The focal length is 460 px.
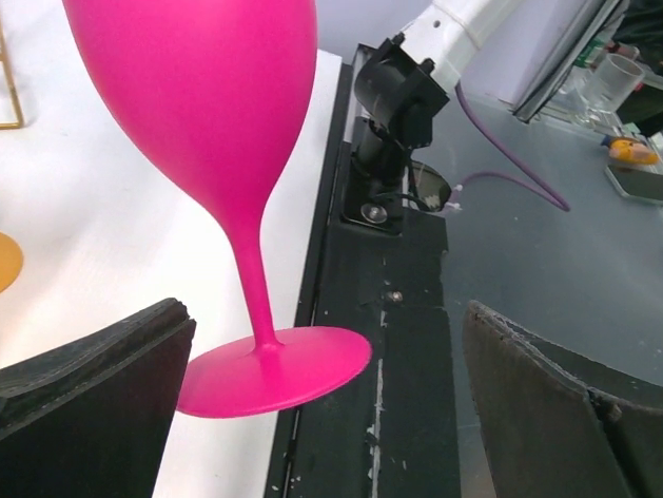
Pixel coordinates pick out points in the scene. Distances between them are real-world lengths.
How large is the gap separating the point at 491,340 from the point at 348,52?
735 mm

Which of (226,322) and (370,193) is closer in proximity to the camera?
(226,322)

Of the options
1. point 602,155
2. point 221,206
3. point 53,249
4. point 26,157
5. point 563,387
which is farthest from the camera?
point 602,155

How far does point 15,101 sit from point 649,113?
155.2cm

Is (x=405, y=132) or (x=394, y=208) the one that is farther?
(x=394, y=208)

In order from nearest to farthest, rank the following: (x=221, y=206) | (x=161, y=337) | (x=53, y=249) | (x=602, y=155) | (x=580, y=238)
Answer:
(x=161, y=337) → (x=221, y=206) → (x=53, y=249) → (x=580, y=238) → (x=602, y=155)

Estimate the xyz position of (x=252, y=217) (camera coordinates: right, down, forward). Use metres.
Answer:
(-0.026, -0.010, 0.154)

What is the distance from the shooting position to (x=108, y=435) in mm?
97

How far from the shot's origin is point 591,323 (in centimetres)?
50.5

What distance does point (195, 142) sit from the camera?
0.428 feet

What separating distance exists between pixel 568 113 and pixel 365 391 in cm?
69.9

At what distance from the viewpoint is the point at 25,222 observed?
0.397m

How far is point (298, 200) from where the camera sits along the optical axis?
50.5cm

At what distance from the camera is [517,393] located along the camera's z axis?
3.91 inches

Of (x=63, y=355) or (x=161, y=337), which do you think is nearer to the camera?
(x=63, y=355)

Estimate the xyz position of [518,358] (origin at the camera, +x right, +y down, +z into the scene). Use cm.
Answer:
(4.1, 2.4, 9.9)

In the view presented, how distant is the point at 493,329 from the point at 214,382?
3.61 inches

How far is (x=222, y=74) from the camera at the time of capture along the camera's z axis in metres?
0.121

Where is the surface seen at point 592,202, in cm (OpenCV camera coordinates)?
(38.6, -6.9, 66.7)

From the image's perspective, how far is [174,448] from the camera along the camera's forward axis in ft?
1.039

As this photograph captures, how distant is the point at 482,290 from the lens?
0.491 meters

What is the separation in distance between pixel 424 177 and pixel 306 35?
464 millimetres

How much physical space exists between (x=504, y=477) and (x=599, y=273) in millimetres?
546
